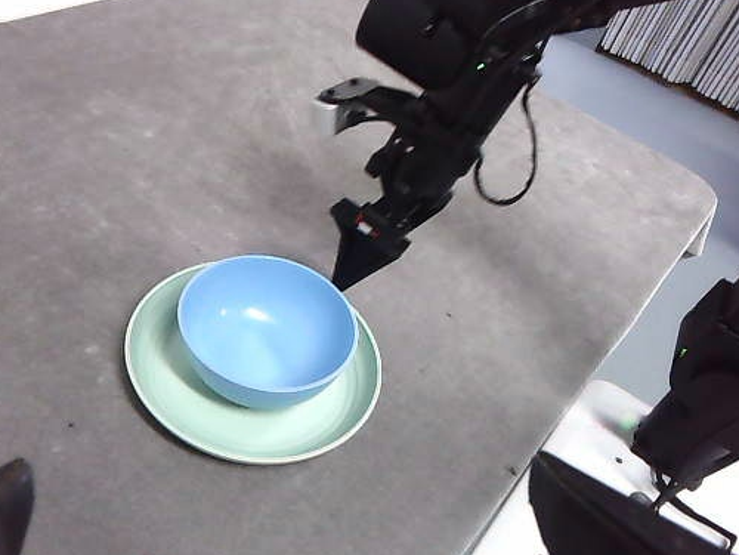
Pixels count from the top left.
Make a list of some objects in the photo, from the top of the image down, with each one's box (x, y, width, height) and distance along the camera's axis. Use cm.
- blue bowl: [177, 255, 181, 153], 55.3 cm
- light green plate: [124, 266, 257, 199], 50.6 cm

